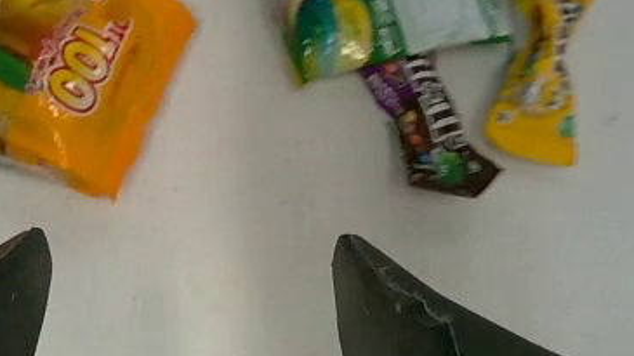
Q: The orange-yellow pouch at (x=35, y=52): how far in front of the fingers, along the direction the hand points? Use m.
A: 0.197 m
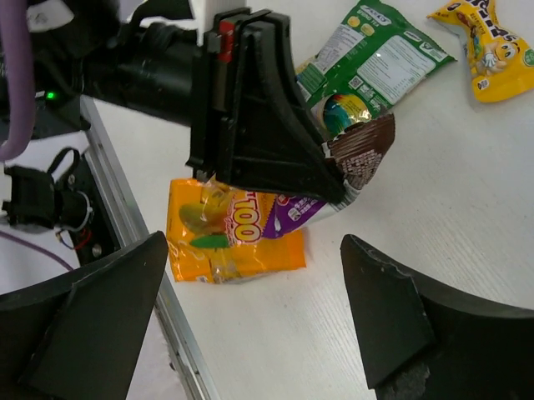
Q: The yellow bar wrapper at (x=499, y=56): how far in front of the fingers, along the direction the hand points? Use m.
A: 0.217 m
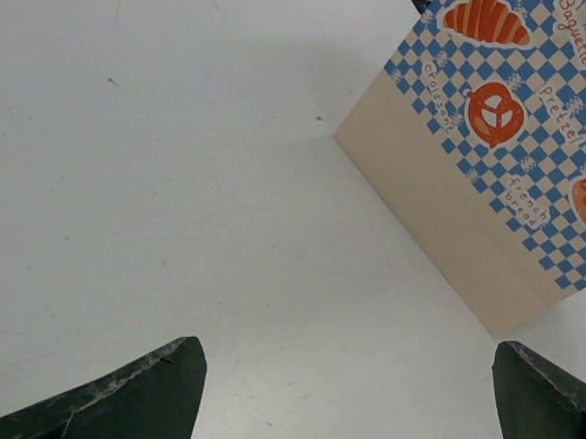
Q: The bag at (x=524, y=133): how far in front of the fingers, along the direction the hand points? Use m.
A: 0.310 m
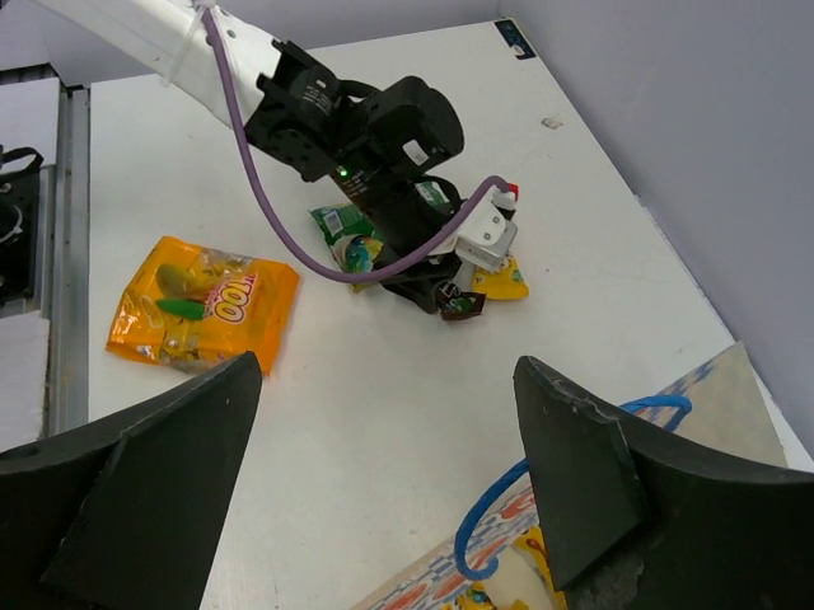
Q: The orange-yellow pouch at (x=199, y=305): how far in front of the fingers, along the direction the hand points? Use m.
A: 0.229 m
